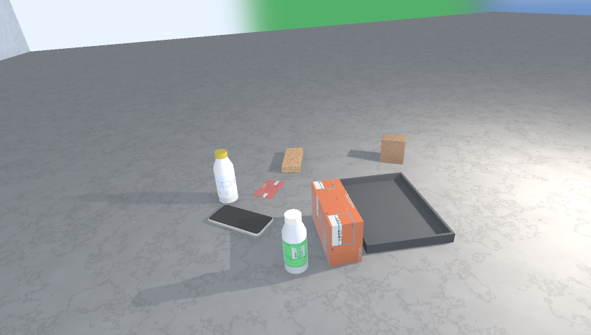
Query: I want the depth gap: how far behind pixel column 0, row 329 is the phone @ column 241, row 220 in metres?
Result: 0.213
Query: Which one's further back, the bottle @ column 295, row 242 or the card @ column 269, row 188?
Result: card
Query: In this image, is pixel column 118, row 297 over 1.2 meters away from the camera?
Result: No.
Query: At what distance from the camera does pixel column 399, row 68 appear in metres?
Result: 2.118
Query: Pixel column 348, row 250 — depth in metres?
Result: 0.612
Query: Depth to pixel column 343, row 183, please. Report lengths in metres.
Result: 0.871
Query: Pixel column 543, row 248 and pixel column 562, row 54: which one is nearer to the camera?
Result: pixel column 543, row 248
